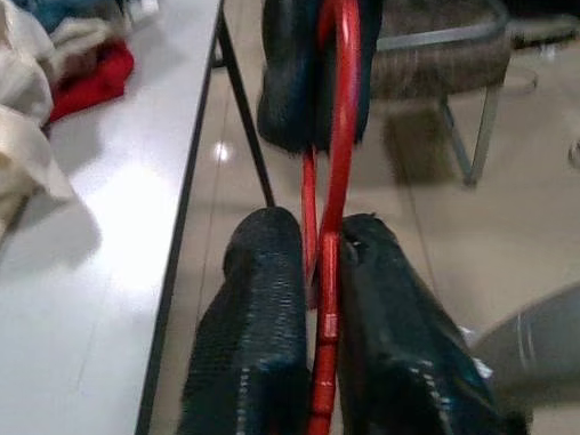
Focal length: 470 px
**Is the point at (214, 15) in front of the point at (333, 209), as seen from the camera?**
no

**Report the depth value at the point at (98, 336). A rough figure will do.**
I'd estimate 288 millimetres.

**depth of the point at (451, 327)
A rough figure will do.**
66 millimetres, roughly.

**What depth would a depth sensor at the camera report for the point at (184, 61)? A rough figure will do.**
The depth is 499 millimetres.

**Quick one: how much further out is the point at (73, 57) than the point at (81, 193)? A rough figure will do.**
Roughly 97 millimetres farther from the camera.

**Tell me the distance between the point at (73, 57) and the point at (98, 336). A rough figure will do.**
Looks like 323 millimetres.

